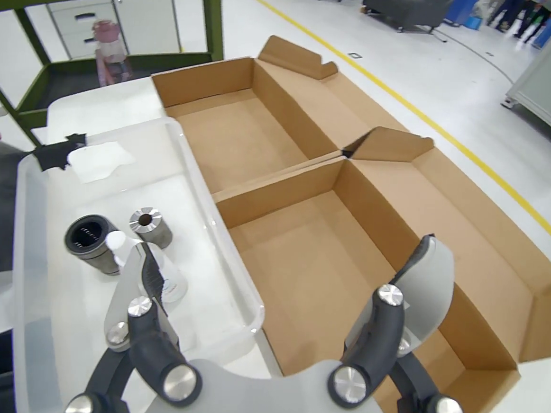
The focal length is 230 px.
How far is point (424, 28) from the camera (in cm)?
283.1
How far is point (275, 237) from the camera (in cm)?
33.6
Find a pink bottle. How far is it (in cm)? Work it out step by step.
Position in the image: (113, 66)
Opposite edges: (95, 54), (123, 48)
Size in pixels = √((123 − 95)² + (54 − 48)²) = 29 px
True size ≈ 9.4 cm
Depth = focal length × true size ÷ size in pixels = 230 × 9.4 ÷ 29 = 74.6 cm
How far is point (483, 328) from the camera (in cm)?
23.1
